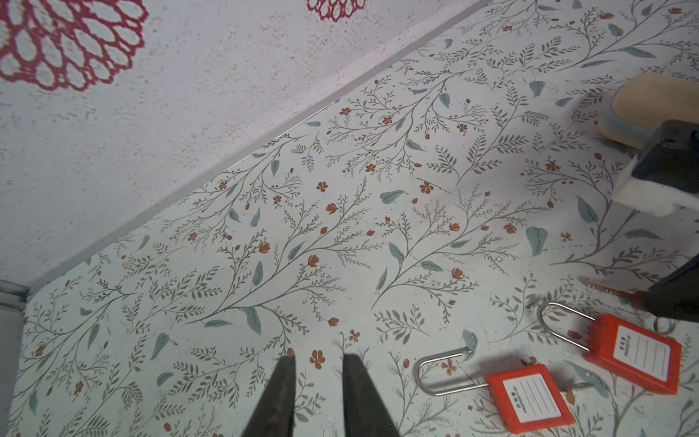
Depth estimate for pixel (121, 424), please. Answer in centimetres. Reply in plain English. Roughly 27.0 centimeters from the viewpoint.
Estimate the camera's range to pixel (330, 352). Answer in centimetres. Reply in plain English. It's 28.0 centimeters away.
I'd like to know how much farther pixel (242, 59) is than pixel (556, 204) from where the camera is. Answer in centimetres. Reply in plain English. Pixel (242, 59) is farther by 6.6 centimeters.
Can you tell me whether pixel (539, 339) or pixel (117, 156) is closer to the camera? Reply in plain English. Pixel (539, 339) is in front.
